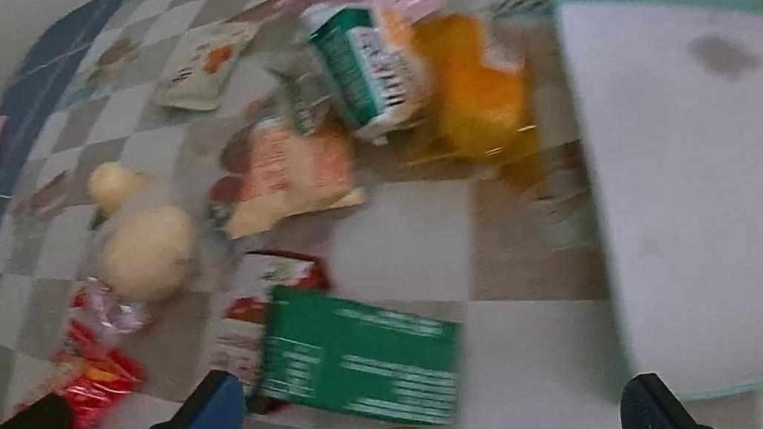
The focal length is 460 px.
1. whats closer to the camera the small pink snack seen at column 410, row 1 or the green packet seen at column 332, row 352
Looks like the green packet.
2. Not the length, the width: how wide is the green packet seen at column 332, row 352? A rough figure will do.
0.04 m wide.
3. How long is the green packet seen at column 332, row 352 at its longest point? A rough figure will do.
Best guess, 0.07 m.
4. Give the 3D distance separating the small pink snack seen at column 410, row 1 and the green packet seen at column 332, row 352. A rough figure will do.
I get 0.21 m.
